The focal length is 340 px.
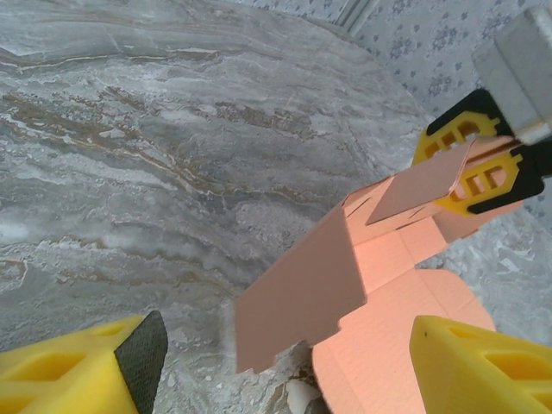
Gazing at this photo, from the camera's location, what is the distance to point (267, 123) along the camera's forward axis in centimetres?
33.4

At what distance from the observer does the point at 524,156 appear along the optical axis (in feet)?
0.552

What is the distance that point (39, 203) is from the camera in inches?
7.00

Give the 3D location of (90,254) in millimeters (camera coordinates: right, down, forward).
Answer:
(-99, 24, 175)

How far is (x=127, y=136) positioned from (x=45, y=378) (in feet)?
0.648

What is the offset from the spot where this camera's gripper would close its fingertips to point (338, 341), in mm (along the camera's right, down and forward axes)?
(37, 52, 126)

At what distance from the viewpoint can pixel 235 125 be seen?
1.007ft

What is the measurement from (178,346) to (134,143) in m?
0.140

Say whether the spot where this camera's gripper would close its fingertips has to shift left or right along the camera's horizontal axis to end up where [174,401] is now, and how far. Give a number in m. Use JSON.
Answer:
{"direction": "left", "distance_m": 0.050}

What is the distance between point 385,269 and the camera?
0.274m

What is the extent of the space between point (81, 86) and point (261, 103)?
0.167 meters

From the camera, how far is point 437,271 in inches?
12.41

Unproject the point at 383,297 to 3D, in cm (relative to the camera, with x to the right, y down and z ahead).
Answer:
(8.1, 7.0, 26.4)

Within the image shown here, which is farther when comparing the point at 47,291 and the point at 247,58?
the point at 247,58

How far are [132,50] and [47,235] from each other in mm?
198

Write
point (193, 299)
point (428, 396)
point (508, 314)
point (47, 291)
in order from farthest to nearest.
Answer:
point (508, 314), point (193, 299), point (47, 291), point (428, 396)

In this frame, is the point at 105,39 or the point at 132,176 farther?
the point at 105,39

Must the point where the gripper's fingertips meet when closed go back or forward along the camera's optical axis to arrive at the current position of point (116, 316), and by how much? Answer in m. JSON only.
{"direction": "forward", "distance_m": 0.071}

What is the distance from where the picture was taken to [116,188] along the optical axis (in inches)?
8.12

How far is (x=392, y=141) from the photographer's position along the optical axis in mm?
465

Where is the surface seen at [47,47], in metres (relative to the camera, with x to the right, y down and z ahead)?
(-0.172, -0.119, 0.247)

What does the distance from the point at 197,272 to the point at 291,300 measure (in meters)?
0.081

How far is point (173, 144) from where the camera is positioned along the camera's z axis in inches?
9.96

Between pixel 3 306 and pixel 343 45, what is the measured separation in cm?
63.3

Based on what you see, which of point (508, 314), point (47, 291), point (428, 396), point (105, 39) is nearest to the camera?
point (428, 396)

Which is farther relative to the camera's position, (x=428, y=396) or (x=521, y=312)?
(x=521, y=312)

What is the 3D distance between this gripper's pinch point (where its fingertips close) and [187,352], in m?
0.100
